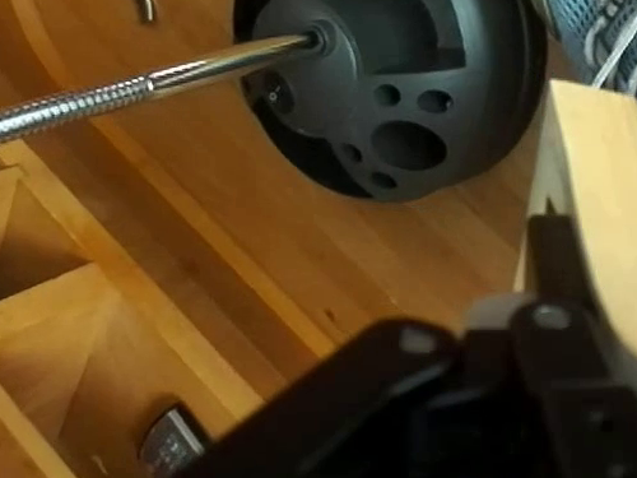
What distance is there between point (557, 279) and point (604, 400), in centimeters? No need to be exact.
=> Approximately 5 centimeters.
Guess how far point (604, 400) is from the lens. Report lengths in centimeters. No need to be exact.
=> Approximately 10 centimeters.
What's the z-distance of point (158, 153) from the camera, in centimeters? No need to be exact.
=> Approximately 69 centimeters.
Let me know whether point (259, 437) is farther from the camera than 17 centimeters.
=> No.
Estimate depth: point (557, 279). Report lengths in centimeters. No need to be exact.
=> Approximately 14 centimeters.
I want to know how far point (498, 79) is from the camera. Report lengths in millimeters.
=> Approximately 436 millimeters.
